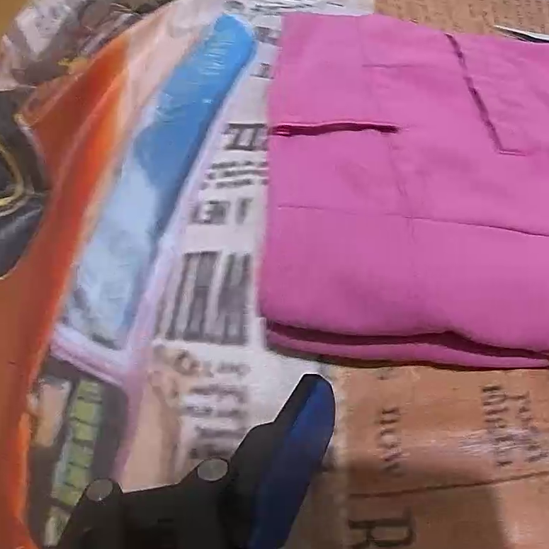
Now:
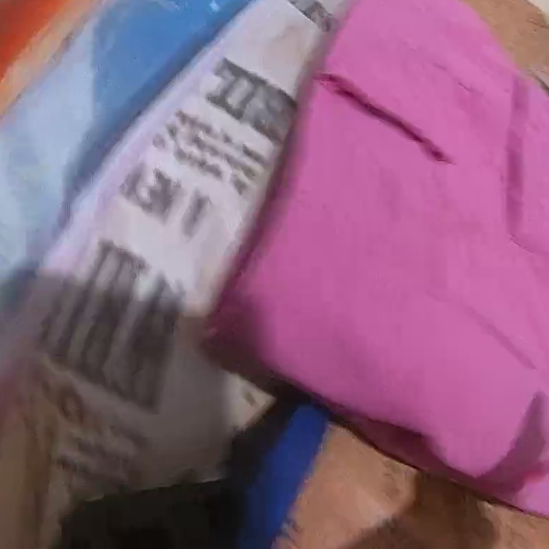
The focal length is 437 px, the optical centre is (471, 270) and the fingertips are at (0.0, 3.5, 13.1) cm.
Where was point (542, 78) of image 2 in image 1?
[511, 29]
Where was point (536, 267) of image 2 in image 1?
[542, 165]
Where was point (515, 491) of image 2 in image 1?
out of view
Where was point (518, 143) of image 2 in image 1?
[471, 82]
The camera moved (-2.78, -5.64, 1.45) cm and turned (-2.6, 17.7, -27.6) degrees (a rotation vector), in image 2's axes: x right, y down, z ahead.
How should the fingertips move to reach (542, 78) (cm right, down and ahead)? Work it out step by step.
In image 1: (511, 29)
Lens distortion: too large to triangulate
Depth by eye ≈ 31.5 cm
Right of the camera ≈ 5.6 cm
Down from the camera ≈ -15.0 cm
Offset = (right, down, depth) − fingertips = (5.6, -15.0, 31.5) − (0.0, 3.5, 13.1) = (5.6, -18.5, 18.4) cm
Is that point where the fingertips would close? no
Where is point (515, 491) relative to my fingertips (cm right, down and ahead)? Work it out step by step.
In image 1: out of view, so can't triangulate
Depth by eye ≈ 14.9 cm
Right of the camera ≈ 1.6 cm
Down from the camera ≈ 8.3 cm
Offset = (right, down, depth) − fingertips = (1.6, 8.3, 14.9) − (0.0, 3.5, 13.1) = (1.6, 4.8, 1.8) cm
Is that point where the fingertips would close? no
